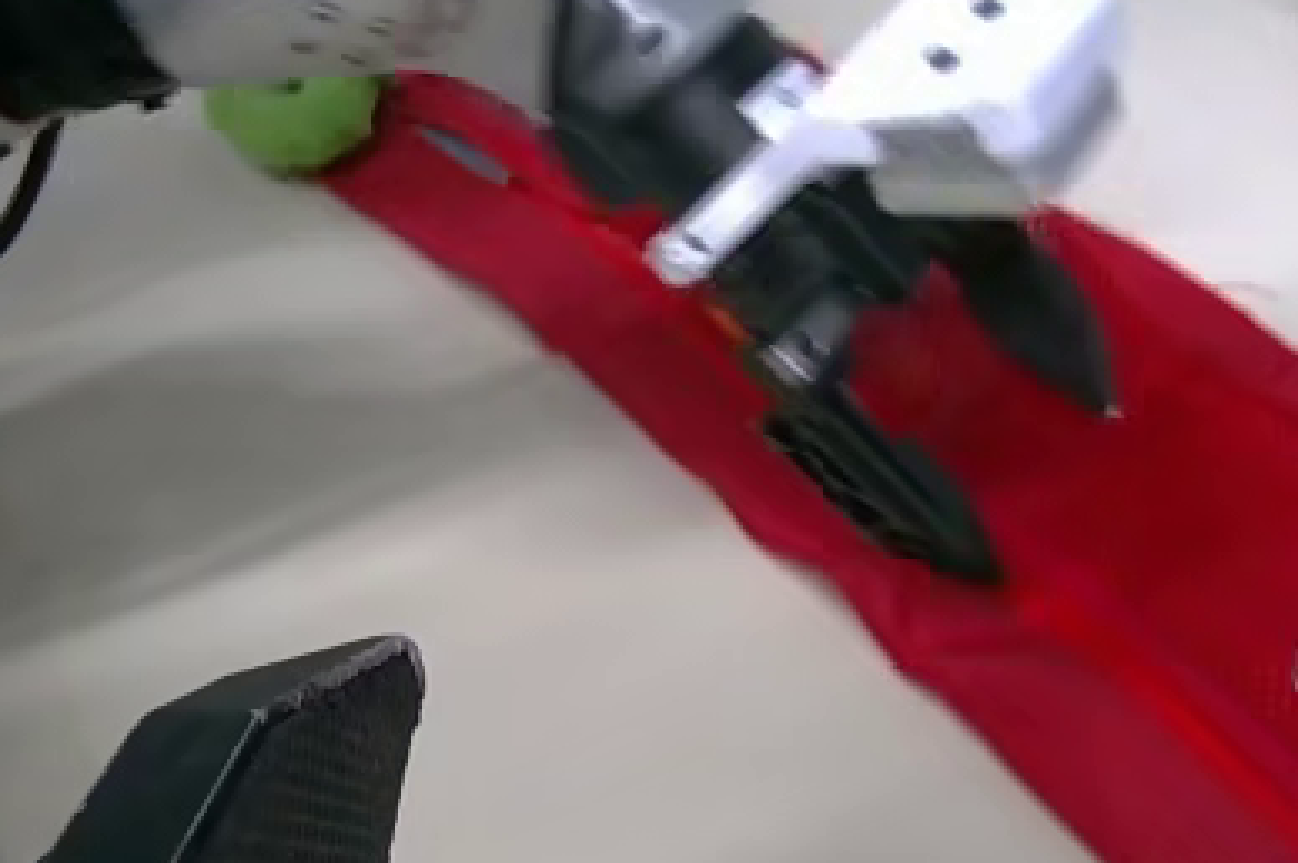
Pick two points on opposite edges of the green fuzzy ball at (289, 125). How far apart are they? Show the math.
Actual span: about 5.4 cm
Endpoints: (212, 125), (373, 125)
Span in pixels = 373 - 212 = 161 px
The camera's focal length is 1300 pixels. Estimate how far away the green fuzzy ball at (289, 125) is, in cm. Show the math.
Distance from the camera = focal length * actual span / span in pixels = 1300 * 5.4 / 161 = 43.6 cm
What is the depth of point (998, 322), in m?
0.341
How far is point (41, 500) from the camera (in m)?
0.349
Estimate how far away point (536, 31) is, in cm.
27.0
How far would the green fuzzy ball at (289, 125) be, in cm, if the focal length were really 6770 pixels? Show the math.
Distance from the camera = focal length * actual span / span in pixels = 6770 * 5.4 / 161 = 227.1 cm
